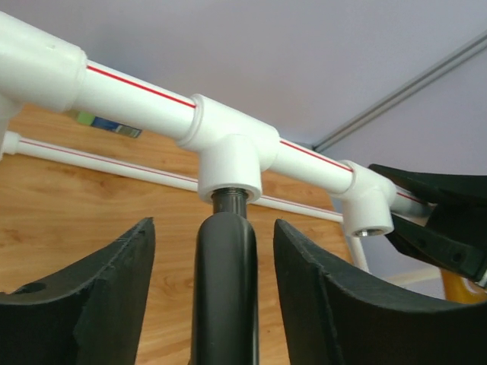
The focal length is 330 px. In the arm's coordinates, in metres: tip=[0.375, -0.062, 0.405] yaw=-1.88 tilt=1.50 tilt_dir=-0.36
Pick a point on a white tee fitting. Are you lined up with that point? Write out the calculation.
White tee fitting: at (233, 141)
Going straight down, the gripper lands at: (45, 339)
Gap right in the image ≈ 0.014 m
Gap up in the image ≈ 0.058 m
Image right, in the arm's axes = (cos(yaw), sin(yaw)) = (cos(-1.88), sin(-1.88)) = (-0.304, -0.953)
Image up, in the arm's axes = (-sin(yaw), cos(yaw)) = (0.953, -0.304)
Move = gap right × image right + gap up × image up = 0.014 × (-0.304, -0.953) + 0.058 × (0.953, -0.304) = (0.051, -0.031) m
Target = tip + move = (0.375, -0.062) + (0.051, -0.031) = (0.426, -0.093) m
Length of the move = √(0.051² + (-0.031)²) = 0.060 m
Lined up (within 0.02 m)? 0.060 ≥ 0.02, so no
